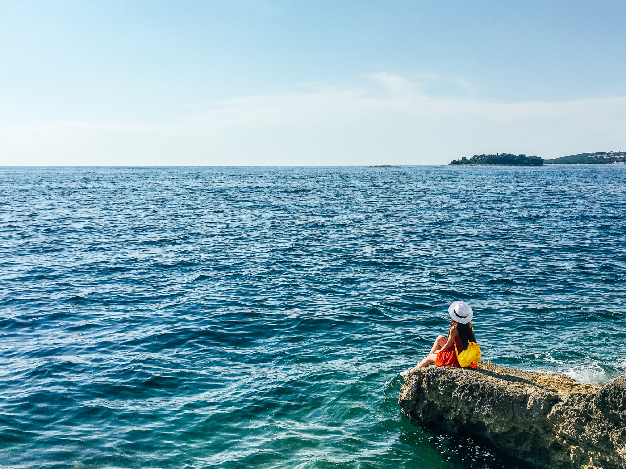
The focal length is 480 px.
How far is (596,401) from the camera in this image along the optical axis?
7028 millimetres

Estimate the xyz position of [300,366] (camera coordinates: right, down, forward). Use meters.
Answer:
(-0.32, 3.32, 12.00)

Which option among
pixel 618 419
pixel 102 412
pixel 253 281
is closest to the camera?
pixel 618 419

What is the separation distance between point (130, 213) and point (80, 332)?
31.9 meters

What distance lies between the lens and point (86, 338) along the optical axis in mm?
13922

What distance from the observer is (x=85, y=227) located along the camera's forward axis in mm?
34994

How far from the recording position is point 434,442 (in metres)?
8.69

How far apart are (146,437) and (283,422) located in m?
2.60

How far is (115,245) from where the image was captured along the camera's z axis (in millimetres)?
27802

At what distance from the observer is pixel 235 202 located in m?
55.6

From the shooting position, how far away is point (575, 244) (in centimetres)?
2666

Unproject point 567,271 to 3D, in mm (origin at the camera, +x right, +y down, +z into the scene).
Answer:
(11194, 1624, 20864)

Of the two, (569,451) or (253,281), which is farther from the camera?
(253,281)

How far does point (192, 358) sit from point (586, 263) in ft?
61.9

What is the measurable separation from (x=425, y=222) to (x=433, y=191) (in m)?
34.0

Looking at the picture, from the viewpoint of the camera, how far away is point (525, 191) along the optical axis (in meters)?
67.4

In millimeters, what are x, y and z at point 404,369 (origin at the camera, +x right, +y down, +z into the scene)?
(2222, 3294, 11580)

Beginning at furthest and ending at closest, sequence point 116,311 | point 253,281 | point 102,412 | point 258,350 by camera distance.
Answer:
point 253,281 → point 116,311 → point 258,350 → point 102,412

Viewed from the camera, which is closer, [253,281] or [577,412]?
[577,412]

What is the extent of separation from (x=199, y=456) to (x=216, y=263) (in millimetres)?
15084

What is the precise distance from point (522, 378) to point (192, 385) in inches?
280

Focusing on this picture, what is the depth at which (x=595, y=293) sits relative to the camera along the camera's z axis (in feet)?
57.3

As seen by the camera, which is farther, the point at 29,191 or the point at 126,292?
the point at 29,191
